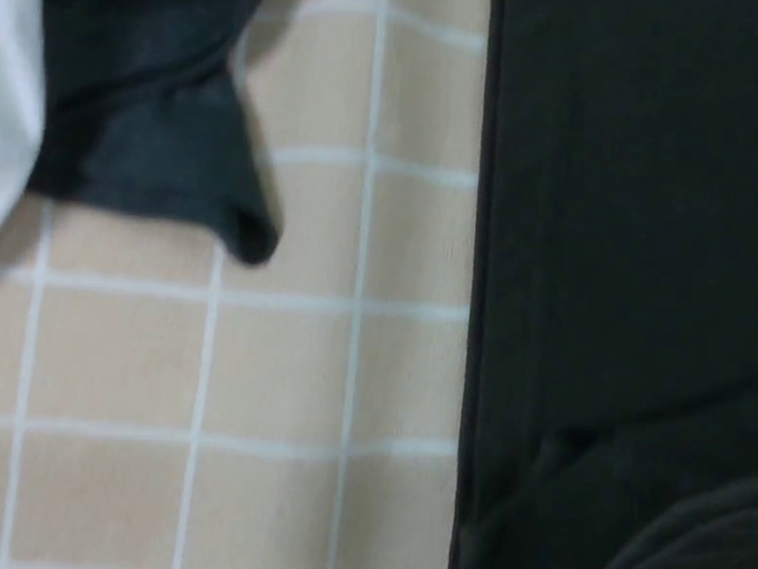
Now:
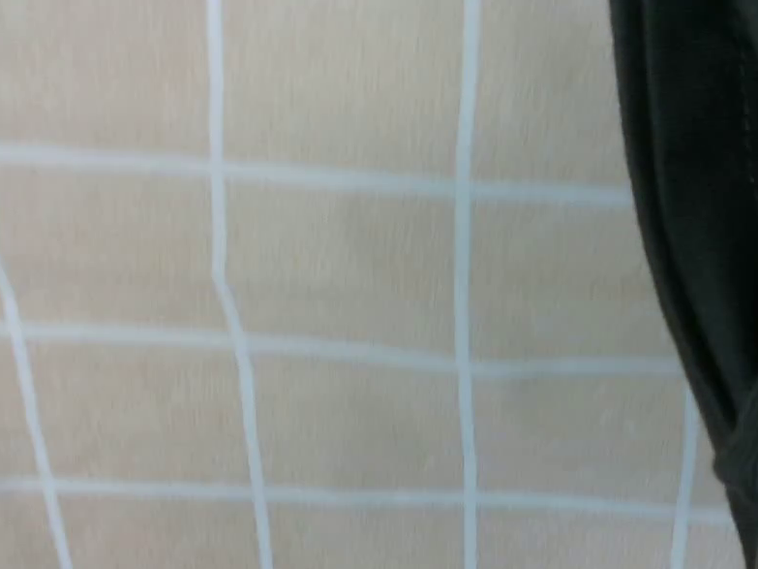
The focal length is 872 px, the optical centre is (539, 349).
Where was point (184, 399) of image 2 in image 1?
out of view
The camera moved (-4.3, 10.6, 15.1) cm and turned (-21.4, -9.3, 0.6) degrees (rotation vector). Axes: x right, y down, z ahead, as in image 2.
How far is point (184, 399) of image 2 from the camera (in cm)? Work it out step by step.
In image 1: out of view, so can't triangulate
Depth by eye ≈ 18.8 cm
